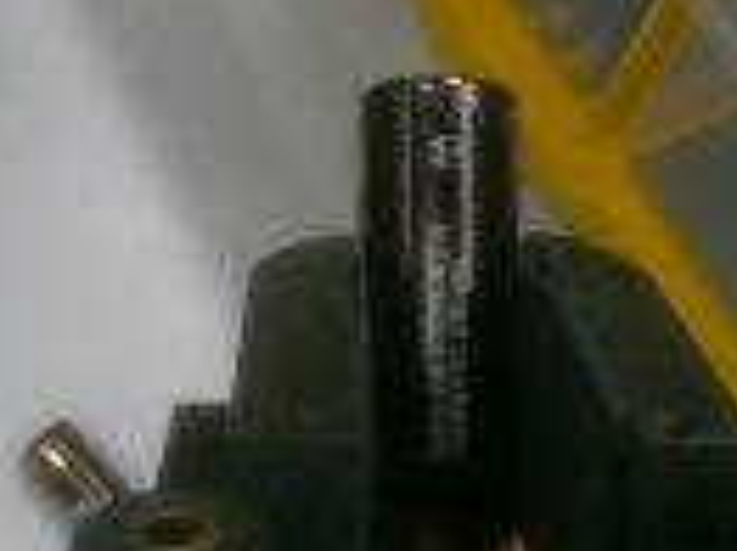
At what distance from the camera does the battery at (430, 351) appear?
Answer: Approximately 3.6 inches.
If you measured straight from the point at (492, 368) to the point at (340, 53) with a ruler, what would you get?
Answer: Approximately 10.4 inches.
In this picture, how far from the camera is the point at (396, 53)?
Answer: Approximately 13.8 inches.
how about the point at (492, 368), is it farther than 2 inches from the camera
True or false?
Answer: True.
